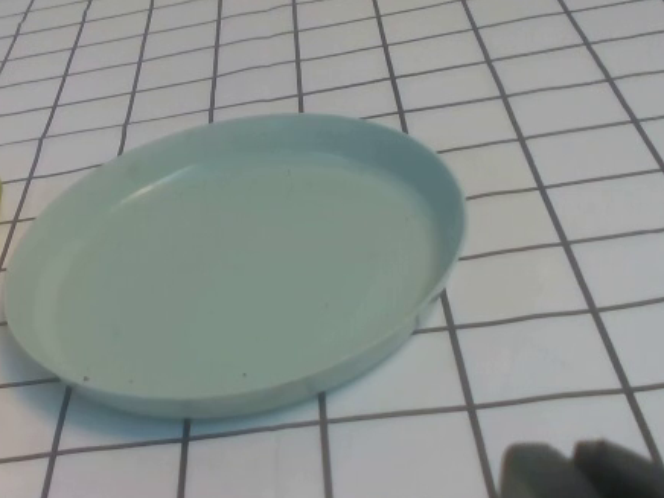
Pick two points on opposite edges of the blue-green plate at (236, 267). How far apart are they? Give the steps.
True size ≈ 19.4 cm
Opposite edges: (10, 324), (464, 210)
Apparent size = √((464 − 10)² + (324 − 210)²) = 468 px
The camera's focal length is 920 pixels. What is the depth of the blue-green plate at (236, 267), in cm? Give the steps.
Depth = focal length × true size / apparent size = 920 × 19.4 / 468 = 38.1 cm
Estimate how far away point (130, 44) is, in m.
0.626
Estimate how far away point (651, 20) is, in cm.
50.2
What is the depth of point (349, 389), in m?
0.340
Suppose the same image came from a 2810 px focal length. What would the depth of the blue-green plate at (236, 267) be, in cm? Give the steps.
Depth = focal length × true size / apparent size = 2810 × 19.4 / 468 = 116.5 cm
